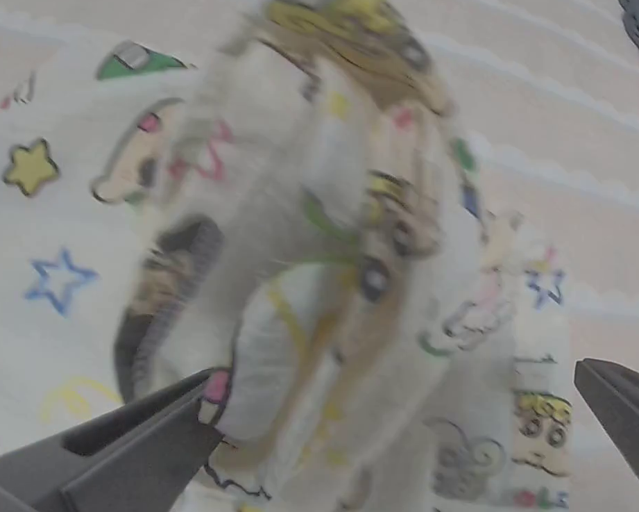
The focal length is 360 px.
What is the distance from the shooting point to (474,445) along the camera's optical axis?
0.143 m

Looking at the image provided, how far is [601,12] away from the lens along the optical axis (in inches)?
9.33

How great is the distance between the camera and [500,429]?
0.475ft

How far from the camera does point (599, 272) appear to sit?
17.0cm

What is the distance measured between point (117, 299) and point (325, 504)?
93mm

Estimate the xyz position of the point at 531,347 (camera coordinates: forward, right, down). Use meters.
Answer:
(0.156, 0.101, 0.048)

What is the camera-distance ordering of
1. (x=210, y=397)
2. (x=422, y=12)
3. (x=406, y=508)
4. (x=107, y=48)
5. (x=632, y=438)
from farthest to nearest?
(x=422, y=12) > (x=107, y=48) > (x=406, y=508) > (x=210, y=397) > (x=632, y=438)

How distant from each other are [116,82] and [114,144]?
0.028 m

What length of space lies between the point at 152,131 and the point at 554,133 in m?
0.226

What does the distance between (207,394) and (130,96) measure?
113mm

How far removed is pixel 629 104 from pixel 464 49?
158 mm

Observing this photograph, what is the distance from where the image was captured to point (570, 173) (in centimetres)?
18.3

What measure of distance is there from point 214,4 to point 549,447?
1.001 ft

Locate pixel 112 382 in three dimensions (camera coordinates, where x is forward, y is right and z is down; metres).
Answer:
(0.109, -0.066, 0.041)

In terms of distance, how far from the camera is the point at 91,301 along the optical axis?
0.114m

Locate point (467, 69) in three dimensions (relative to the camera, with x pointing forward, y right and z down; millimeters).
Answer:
(195, 92, -118)

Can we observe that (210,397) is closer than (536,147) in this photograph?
Yes

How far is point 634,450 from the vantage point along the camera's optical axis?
55 millimetres

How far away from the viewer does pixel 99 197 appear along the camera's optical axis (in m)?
0.124

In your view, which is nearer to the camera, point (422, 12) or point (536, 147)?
point (536, 147)

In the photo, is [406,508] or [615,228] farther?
[615,228]

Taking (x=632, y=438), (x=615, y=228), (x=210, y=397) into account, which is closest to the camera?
(x=632, y=438)

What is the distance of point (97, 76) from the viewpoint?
13.8 centimetres
